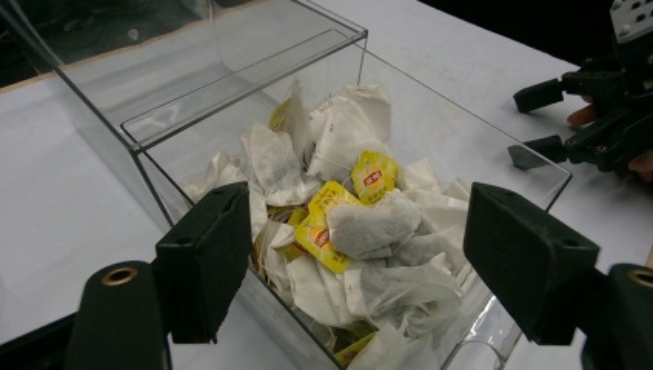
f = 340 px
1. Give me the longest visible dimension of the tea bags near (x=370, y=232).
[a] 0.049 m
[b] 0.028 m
a
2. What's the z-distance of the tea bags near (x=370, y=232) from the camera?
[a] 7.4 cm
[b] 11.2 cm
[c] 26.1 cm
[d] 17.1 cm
d
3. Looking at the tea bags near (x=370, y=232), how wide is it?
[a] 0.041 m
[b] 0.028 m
b
